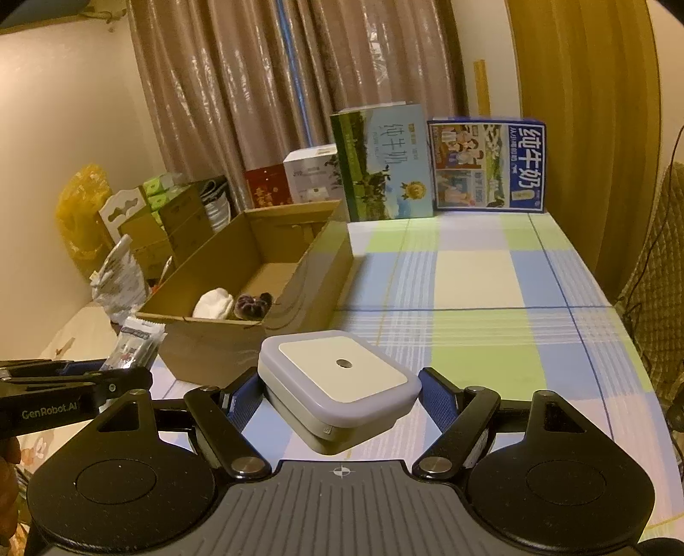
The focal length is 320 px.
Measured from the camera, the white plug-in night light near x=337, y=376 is 113 mm away.
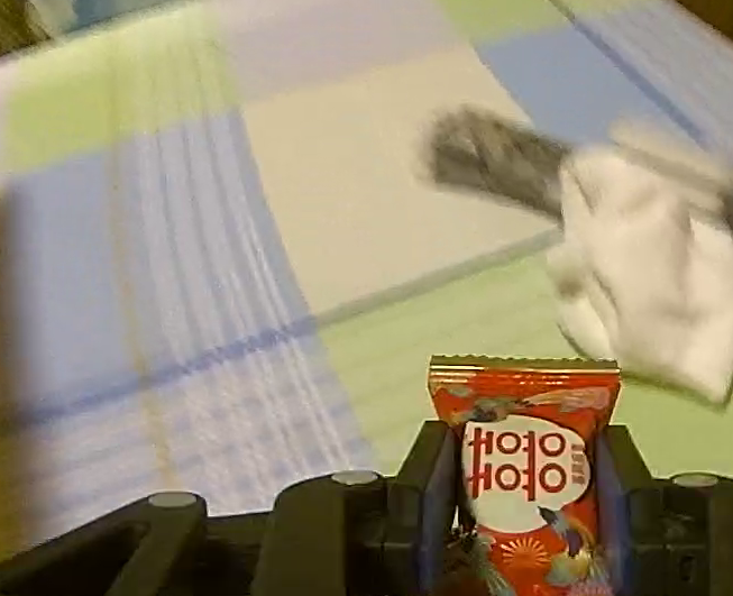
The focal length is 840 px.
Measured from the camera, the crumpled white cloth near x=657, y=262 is 299 mm away.
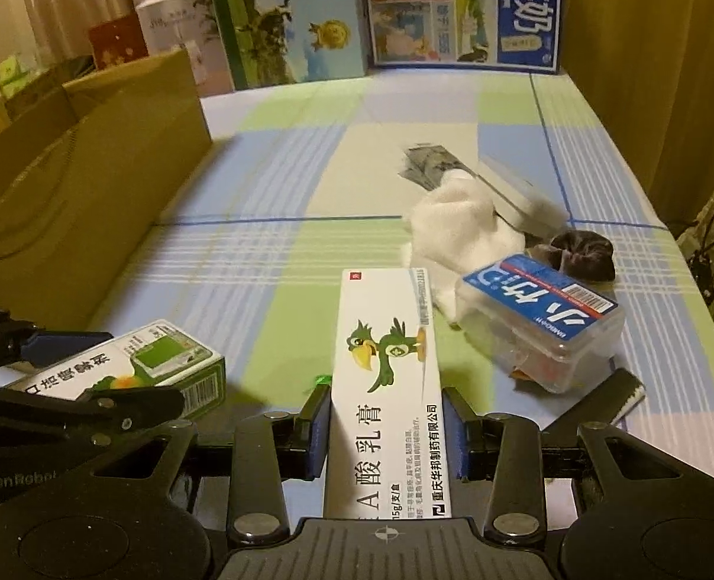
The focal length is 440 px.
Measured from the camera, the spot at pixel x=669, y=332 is 238 mm away.
